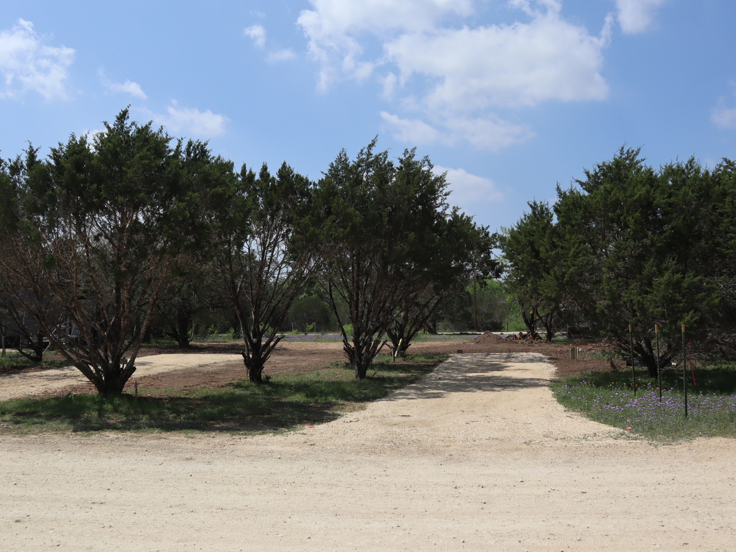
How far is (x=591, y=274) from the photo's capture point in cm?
1532

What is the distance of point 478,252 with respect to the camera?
1007 inches

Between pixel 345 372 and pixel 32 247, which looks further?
pixel 345 372

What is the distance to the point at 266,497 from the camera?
231 inches

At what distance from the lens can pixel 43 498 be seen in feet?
18.9

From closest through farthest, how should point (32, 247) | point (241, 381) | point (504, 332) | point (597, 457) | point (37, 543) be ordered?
1. point (37, 543)
2. point (597, 457)
3. point (32, 247)
4. point (241, 381)
5. point (504, 332)

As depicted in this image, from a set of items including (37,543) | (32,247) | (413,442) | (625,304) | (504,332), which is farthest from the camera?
(504,332)

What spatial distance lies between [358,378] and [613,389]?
7.79 metres

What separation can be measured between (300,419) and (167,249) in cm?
467

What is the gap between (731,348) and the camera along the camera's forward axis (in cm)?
1493

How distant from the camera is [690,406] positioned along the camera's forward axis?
1097 centimetres

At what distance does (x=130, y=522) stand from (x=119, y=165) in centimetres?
880

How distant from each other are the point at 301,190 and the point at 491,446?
1060 cm

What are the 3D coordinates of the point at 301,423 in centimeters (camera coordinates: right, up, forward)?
(-135, -296, 1076)

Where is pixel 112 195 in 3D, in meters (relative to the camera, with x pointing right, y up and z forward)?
(-5.52, 1.75, 11.24)

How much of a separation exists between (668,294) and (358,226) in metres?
8.35

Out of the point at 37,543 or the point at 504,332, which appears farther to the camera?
the point at 504,332

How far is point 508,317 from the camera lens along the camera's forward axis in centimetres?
6359

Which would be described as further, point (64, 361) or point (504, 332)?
point (504, 332)

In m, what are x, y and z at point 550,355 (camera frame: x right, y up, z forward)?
(9.75, -4.23, 28.85)

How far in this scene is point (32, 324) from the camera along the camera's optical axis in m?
32.4

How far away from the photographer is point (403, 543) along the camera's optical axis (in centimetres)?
461

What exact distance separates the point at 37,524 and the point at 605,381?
15.3 meters
